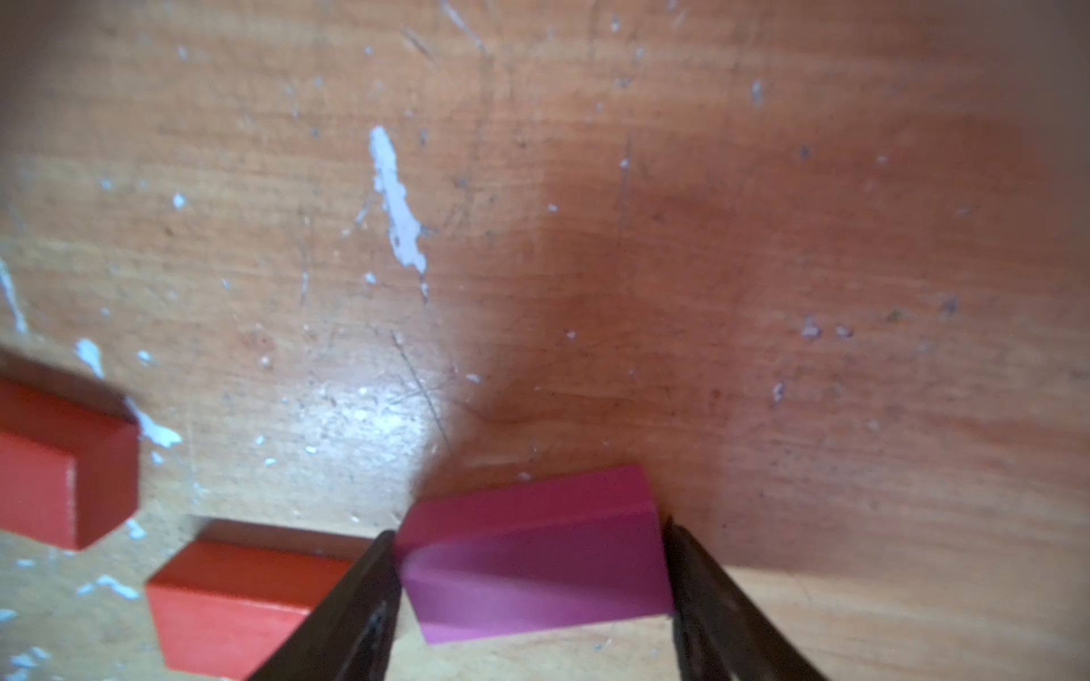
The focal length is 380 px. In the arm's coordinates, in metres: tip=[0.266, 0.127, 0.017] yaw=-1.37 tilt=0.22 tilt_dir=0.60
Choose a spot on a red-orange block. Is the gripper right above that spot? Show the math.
Red-orange block: at (236, 602)
Going straight down, the gripper lands at: (536, 550)
Offset right in the picture: about -0.074 m
Offset up in the picture: about -0.012 m
Picture right, in the arm's axes = (cos(yaw), sin(yaw)) = (cos(-1.37), sin(-1.37)) = (0.199, -0.980)
Picture up, in the arm's axes = (-sin(yaw), cos(yaw)) = (0.980, 0.199)
Move = offset right * picture right + offset up * picture up = -0.074 * (0.199, -0.980) + (-0.012) * (0.980, 0.199) = (-0.026, 0.070) m
Target = tip + move = (0.266, 0.127) + (-0.026, 0.070) = (0.240, 0.197) m
Length of the move = sqrt((-0.026)^2 + 0.070^2) = 0.075 m
Lined up (within 0.02 m)? 0.075 >= 0.02, so no
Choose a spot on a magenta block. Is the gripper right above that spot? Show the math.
Magenta block: at (530, 566)
Going straight down, the gripper lands at: (536, 550)
Offset right in the picture: about -0.001 m
Offset up in the picture: about 0.004 m
Picture right, in the arm's axes = (cos(yaw), sin(yaw)) = (cos(-1.37), sin(-1.37)) = (0.199, -0.980)
Picture up, in the arm's axes = (-sin(yaw), cos(yaw)) = (0.980, 0.199)
Move = offset right * picture right + offset up * picture up = -0.001 * (0.199, -0.980) + 0.004 * (0.980, 0.199) = (0.004, 0.002) m
Target = tip + move = (0.266, 0.127) + (0.004, 0.002) = (0.270, 0.129) m
Length of the move = sqrt(0.004^2 + 0.002^2) = 0.004 m
Lined up (within 0.02 m)? 0.004 < 0.02, so yes
